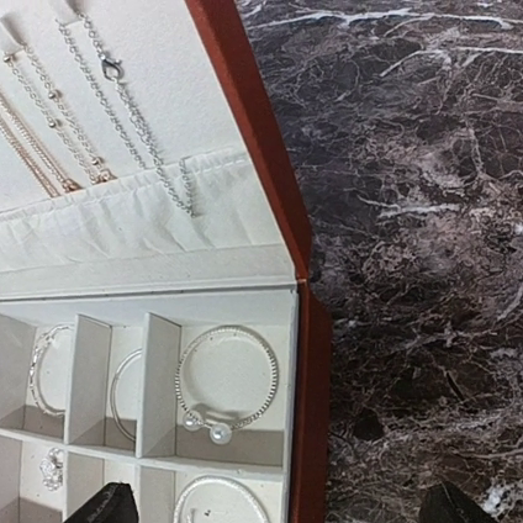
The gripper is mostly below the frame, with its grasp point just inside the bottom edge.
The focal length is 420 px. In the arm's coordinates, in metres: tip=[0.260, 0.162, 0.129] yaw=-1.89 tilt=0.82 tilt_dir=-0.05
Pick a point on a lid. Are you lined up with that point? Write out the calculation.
Lid: at (120, 234)
Spot straight below the gripper: (343, 469)
Error right in the image ≈ -0.089 m
Error up in the image ≈ 0.107 m
Image right, in the arm's axes = (cos(yaw), sin(yaw)) = (cos(-1.89), sin(-1.89)) = (-0.314, -0.949)
Image up, in the arm's axes = (-sin(yaw), cos(yaw)) = (0.949, -0.314)
Move = error right × image right + error up × image up = -0.089 × (-0.314, -0.949) + 0.107 × (0.949, -0.314) = (0.129, 0.051) m
Goal = tip + move = (0.260, 0.162) + (0.129, 0.051) = (0.389, 0.213) m
Length of the move = √(0.129² + 0.051²) = 0.139 m
Lined up (within 0.02 m)? 0.139 ≥ 0.02, so no
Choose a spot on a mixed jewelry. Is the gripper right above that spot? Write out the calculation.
Mixed jewelry: at (221, 429)
Spot straight below the gripper: (343, 469)
Error right in the image ≈ -0.061 m
Error up in the image ≈ 0.021 m
Image right, in the arm's axes = (cos(yaw), sin(yaw)) = (cos(-1.89), sin(-1.89)) = (-0.314, -0.949)
Image up, in the arm's axes = (-sin(yaw), cos(yaw)) = (0.949, -0.314)
Move = error right × image right + error up × image up = -0.061 × (-0.314, -0.949) + 0.021 × (0.949, -0.314) = (0.039, 0.051) m
Goal = tip + move = (0.260, 0.162) + (0.039, 0.051) = (0.299, 0.213) m
Length of the move = √(0.039² + 0.051²) = 0.064 m
Lined up (within 0.02 m)? 0.064 ≥ 0.02, so no
